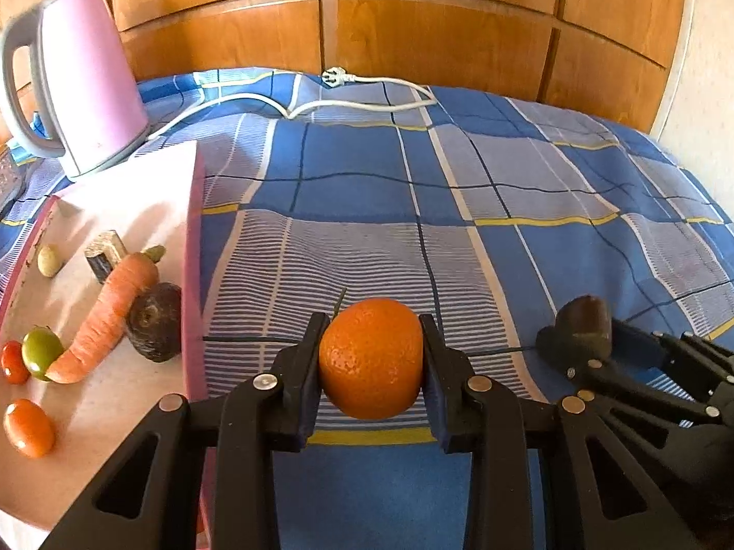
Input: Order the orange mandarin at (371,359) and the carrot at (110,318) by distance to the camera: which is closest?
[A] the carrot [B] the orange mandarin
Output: B
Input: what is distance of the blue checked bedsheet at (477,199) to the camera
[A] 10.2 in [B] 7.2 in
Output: A
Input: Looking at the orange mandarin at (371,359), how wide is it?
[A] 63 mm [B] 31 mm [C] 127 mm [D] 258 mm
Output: B
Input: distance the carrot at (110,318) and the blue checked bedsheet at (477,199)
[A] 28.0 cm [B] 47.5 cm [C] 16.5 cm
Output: A
